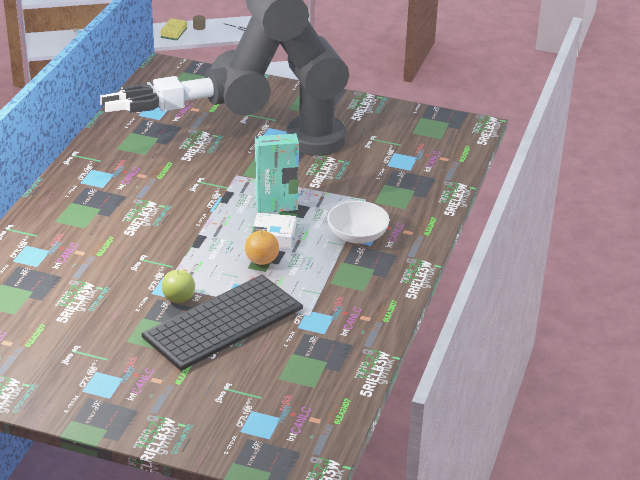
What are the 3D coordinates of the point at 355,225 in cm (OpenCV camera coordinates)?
(7.7, -3.1, 309.9)

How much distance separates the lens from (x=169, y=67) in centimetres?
365.4

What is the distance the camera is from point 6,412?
260.3cm

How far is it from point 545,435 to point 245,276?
103.8 centimetres

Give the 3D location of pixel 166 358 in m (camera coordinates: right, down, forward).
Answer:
(-0.293, 0.226, 2.731)

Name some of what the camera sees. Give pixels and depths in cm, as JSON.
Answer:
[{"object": "keyboard", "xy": [221, 322], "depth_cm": 279.9}, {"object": "box", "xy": [276, 227], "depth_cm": 304.4}]

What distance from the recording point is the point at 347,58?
5128 mm

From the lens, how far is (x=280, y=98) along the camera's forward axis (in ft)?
11.619

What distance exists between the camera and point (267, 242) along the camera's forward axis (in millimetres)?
2945

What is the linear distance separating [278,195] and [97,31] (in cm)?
63.8

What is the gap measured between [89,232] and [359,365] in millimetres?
706

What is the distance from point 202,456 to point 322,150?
3.329 ft

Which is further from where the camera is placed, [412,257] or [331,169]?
[331,169]

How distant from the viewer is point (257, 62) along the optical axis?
3.173 m

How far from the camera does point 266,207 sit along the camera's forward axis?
3.130m

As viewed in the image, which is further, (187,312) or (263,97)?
(263,97)

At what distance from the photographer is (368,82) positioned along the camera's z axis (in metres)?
4.992

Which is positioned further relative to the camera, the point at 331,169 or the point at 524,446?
the point at 524,446
